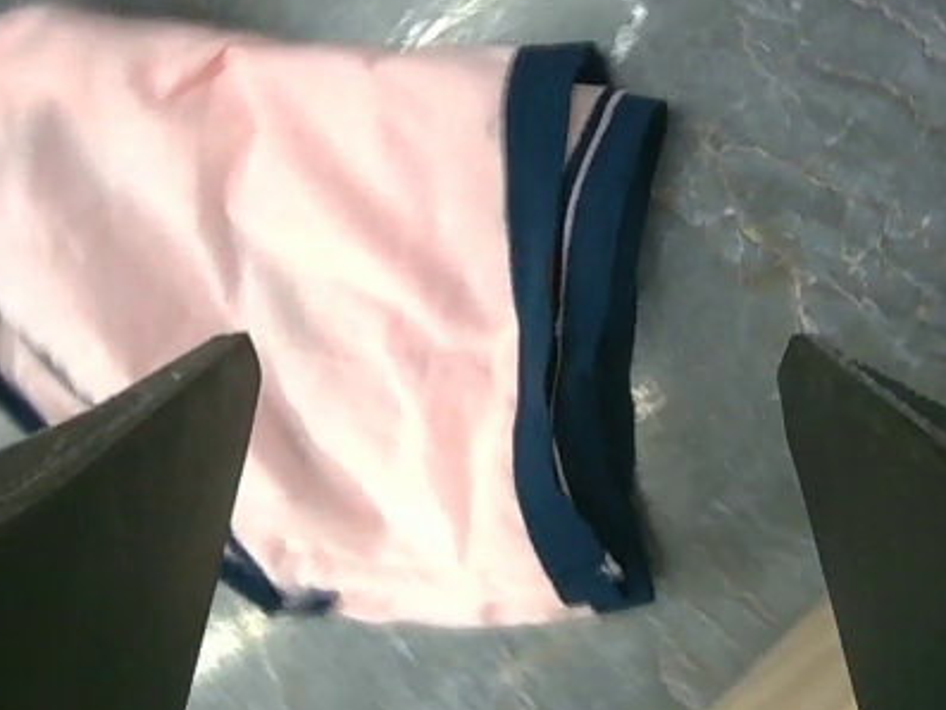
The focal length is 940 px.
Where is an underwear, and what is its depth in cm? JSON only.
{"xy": [415, 222], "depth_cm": 23.1}
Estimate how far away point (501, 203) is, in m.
0.21
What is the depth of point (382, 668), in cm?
25.6
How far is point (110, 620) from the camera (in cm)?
9.7
